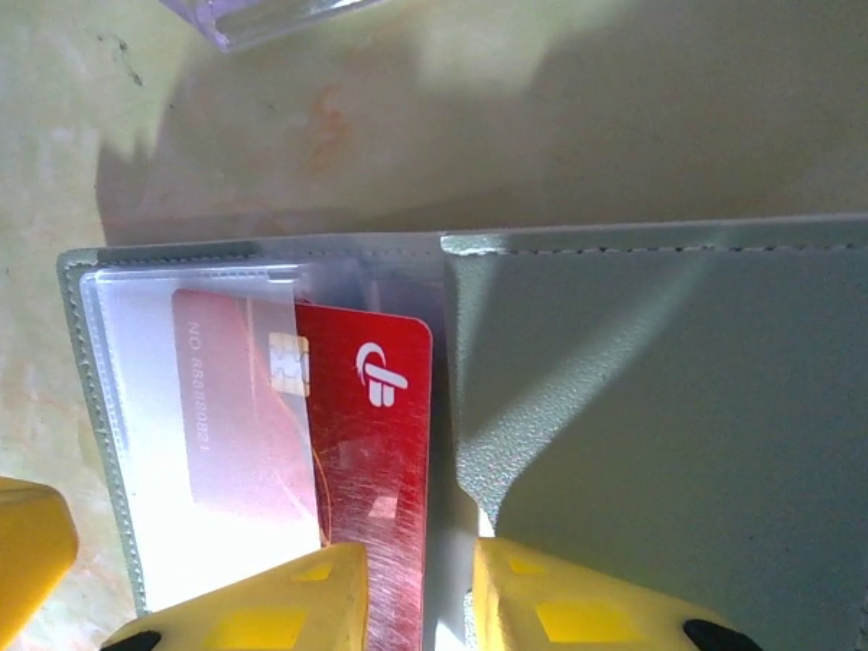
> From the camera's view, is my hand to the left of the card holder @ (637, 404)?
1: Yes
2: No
1: Yes
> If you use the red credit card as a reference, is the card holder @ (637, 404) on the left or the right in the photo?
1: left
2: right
2: right
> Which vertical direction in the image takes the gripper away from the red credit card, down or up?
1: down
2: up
1: down
